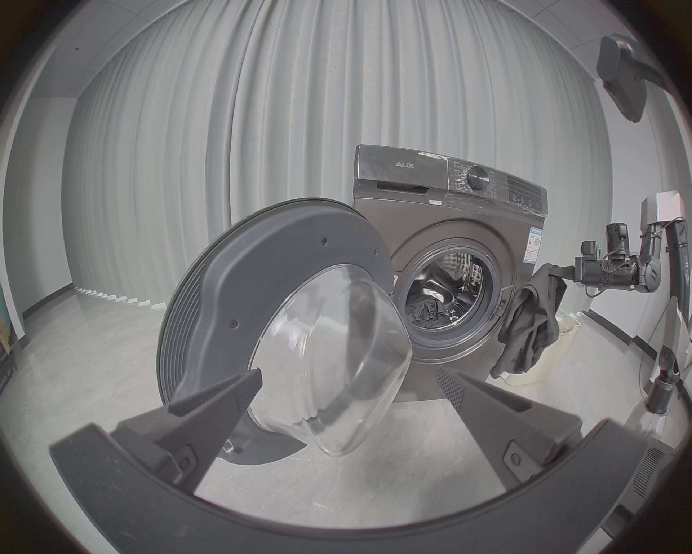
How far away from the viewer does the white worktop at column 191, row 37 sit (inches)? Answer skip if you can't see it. skip
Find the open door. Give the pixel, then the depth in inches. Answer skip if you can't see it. column 289, row 318, 8 inches
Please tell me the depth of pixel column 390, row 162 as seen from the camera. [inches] 15 inches
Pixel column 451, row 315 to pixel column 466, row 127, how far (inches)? 40 inches
